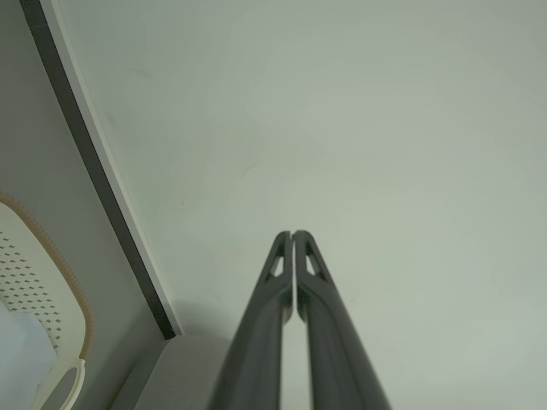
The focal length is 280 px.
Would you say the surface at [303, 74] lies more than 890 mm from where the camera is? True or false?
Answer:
false
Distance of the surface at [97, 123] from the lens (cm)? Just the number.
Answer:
59.4
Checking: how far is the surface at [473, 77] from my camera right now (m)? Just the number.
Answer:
0.492
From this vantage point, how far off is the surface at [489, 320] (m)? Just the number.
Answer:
0.734
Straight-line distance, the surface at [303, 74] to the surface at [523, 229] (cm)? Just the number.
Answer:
61.1
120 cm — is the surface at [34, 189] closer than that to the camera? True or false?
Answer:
true
